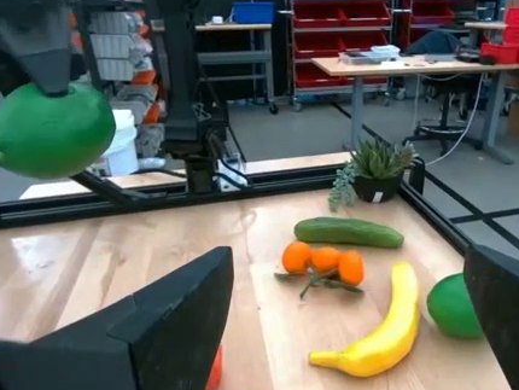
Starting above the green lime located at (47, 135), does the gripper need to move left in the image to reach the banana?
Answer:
no
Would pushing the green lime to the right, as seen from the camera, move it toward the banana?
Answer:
yes
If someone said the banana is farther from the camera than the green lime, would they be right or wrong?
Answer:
right
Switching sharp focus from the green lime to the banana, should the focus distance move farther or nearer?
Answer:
farther
